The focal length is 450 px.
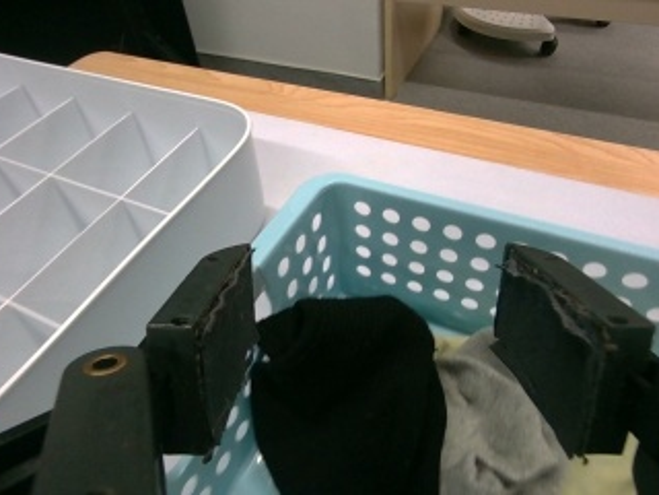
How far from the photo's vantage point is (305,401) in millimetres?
183

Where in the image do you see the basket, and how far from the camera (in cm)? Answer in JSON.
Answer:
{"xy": [419, 248], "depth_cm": 22.0}

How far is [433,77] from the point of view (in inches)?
62.11

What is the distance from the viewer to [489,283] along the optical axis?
0.215 metres

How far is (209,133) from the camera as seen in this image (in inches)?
11.91

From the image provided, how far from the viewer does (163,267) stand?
22.1 centimetres

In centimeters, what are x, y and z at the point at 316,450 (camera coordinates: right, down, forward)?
(-0.5, 8.0, 17.6)

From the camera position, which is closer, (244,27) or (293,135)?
(293,135)

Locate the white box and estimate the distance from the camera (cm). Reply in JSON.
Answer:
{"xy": [58, 186], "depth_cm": 28.8}

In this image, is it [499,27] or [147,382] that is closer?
[147,382]

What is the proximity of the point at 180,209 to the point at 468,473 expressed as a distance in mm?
168

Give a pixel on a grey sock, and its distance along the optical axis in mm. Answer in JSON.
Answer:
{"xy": [489, 434], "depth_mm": 174}

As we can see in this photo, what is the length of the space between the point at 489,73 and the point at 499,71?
0.124 feet

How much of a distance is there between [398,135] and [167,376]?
1.200 feet

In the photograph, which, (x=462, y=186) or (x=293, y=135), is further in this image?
(x=293, y=135)

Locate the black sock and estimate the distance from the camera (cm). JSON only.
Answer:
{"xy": [351, 394], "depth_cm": 18.3}

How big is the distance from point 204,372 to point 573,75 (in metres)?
1.779

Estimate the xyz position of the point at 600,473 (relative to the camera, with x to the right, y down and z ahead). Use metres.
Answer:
(0.109, 0.091, 0.176)

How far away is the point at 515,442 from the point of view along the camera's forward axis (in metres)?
0.164

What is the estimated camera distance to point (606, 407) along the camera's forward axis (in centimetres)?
6.9

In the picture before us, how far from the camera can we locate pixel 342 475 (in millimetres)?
168
